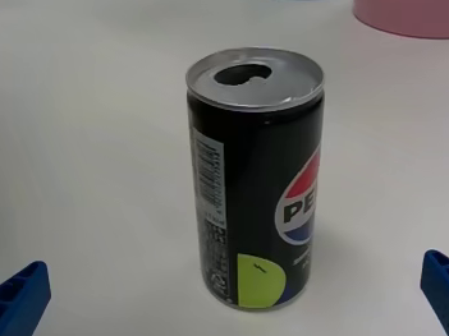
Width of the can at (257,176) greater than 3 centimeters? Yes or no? Yes
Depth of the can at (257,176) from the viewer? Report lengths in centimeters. 18.2 centimeters
